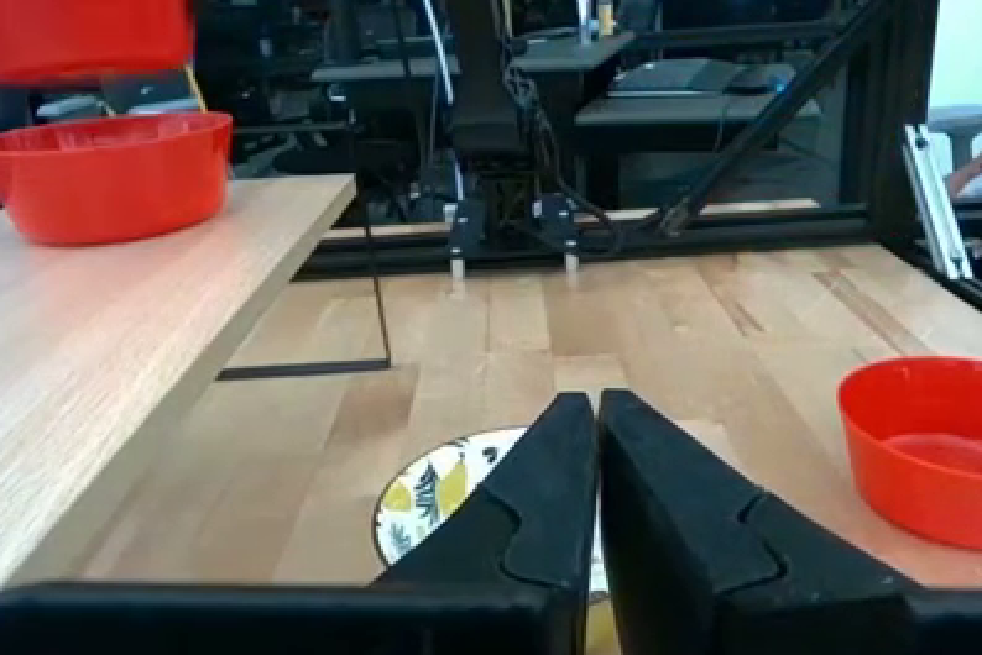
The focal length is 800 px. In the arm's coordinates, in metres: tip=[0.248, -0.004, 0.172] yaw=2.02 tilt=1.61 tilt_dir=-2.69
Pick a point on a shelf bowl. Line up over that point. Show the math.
Shelf bowl: pixel (102, 176)
Where the gripper would land: below the picture
Gap right in the picture ≈ -0.204 m
Gap up in the picture ≈ 0.259 m
Picture right, in the arm's axes = (cos(yaw), sin(yaw)) = (cos(2.02), sin(2.02)) = (-0.434, 0.901)
Picture up, in the arm's axes = (-sin(yaw), cos(yaw)) = (-0.901, -0.434)
Move = gap right × picture right + gap up × picture up = -0.204 × (-0.434, 0.901) + 0.259 × (-0.901, -0.434) = (-0.145, -0.296) m
Target = tip + move = (0.248, -0.004) + (-0.145, -0.296) = (0.103, -0.300) m
Length of the move = √((-0.145)² + (-0.296)²) = 0.330 m
Lined up to begin with (within 0.02 m)? 0.330 ≥ 0.02, so no
